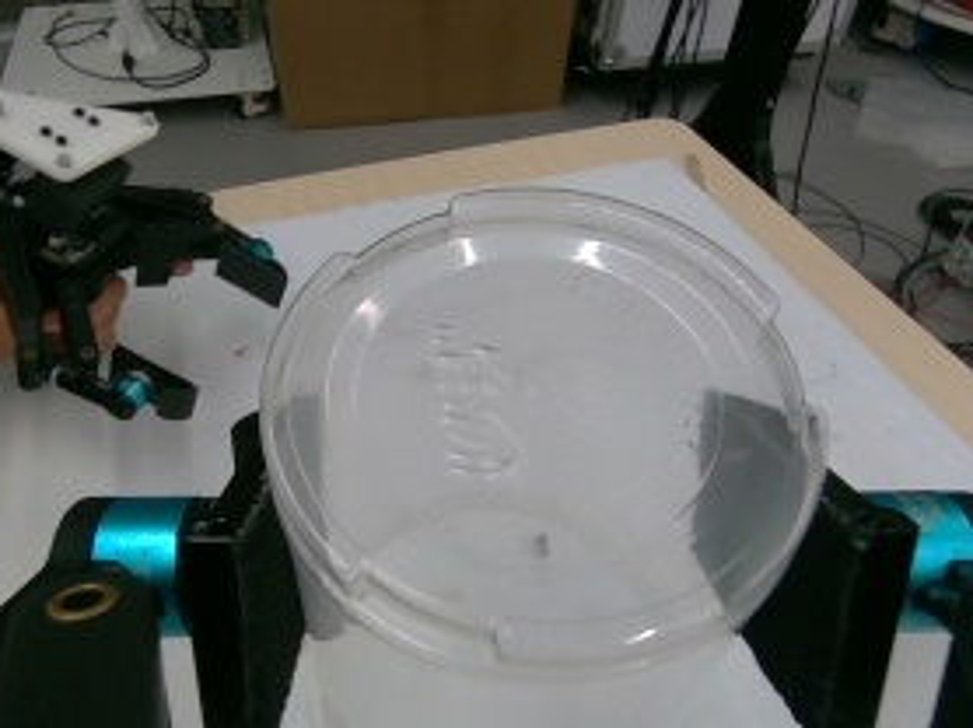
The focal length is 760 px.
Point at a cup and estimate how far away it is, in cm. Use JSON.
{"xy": [530, 474], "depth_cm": 8.4}
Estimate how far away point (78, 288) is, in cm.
33.8
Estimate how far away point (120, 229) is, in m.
0.360
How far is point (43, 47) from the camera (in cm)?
201.9
